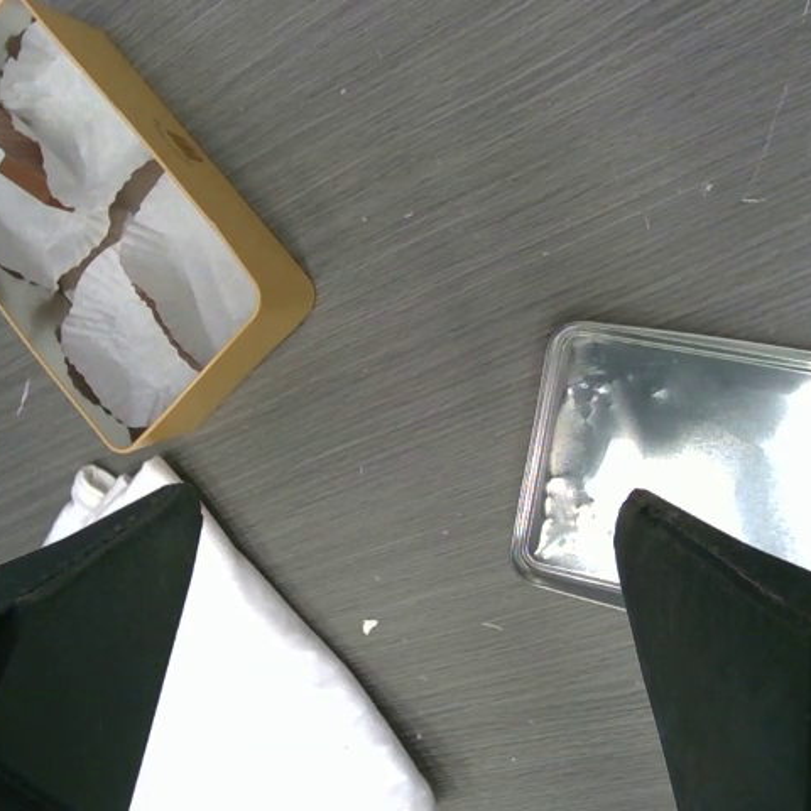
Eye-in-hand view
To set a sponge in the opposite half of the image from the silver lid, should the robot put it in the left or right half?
Left
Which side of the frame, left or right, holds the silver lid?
Right
